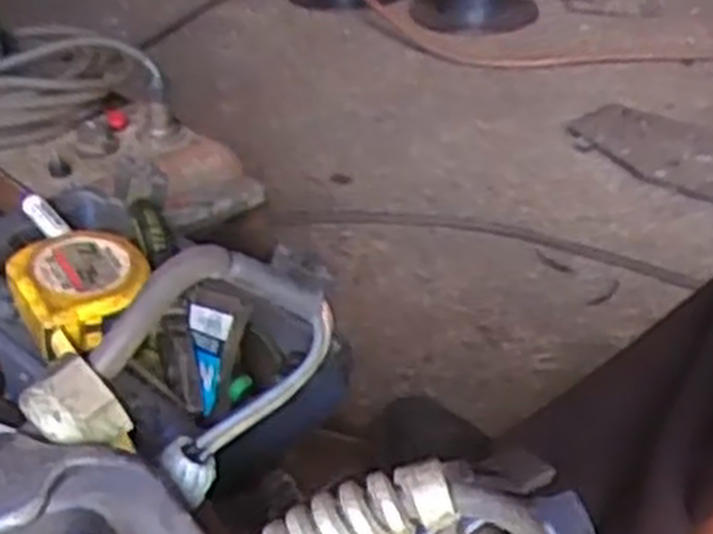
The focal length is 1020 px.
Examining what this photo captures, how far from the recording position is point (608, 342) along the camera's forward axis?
1134mm

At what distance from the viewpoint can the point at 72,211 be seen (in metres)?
0.701

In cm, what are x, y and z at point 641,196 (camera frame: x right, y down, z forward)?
(39.4, -9.7, 139.9)

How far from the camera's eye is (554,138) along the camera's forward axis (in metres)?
1.545

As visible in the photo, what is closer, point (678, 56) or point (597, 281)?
point (597, 281)

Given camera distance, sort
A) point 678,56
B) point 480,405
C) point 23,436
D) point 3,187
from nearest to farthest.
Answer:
point 23,436 → point 3,187 → point 480,405 → point 678,56

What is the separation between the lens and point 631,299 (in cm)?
119.9

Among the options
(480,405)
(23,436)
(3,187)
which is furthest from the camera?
(480,405)

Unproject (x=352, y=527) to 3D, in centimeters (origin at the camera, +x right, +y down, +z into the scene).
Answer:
(-0.1, 6.7, 26.6)

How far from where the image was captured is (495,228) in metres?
1.342

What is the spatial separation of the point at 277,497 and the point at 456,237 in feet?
2.574

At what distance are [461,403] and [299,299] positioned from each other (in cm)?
78.9

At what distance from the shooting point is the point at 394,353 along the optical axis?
1.121m

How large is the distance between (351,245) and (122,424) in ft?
3.405

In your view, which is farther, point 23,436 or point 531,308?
point 531,308

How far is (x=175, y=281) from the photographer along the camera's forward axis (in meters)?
0.276

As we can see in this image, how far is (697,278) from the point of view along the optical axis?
1242 mm

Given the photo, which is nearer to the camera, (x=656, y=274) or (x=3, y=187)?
(x=3, y=187)

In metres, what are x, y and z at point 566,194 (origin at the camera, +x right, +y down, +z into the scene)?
(0.291, -0.101, 1.402)

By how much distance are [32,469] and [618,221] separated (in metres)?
1.182

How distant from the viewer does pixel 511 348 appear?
3.755 feet

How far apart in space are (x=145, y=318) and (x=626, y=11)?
73.44 inches

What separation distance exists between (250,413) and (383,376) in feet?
2.588
